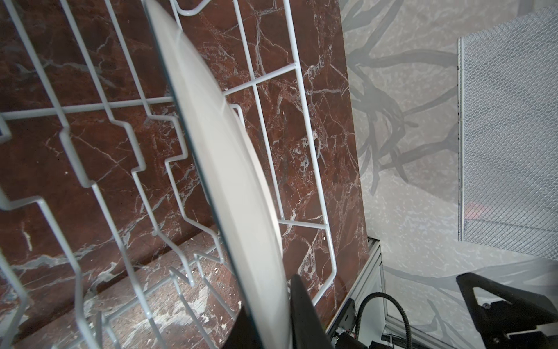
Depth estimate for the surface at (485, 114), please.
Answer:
around 38.0 cm
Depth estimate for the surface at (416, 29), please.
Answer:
around 41.9 cm
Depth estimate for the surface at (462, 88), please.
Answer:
around 31.7 cm
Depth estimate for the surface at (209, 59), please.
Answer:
around 22.8 cm
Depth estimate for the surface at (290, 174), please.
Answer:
around 33.0 cm
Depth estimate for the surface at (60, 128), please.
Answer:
around 14.7 cm
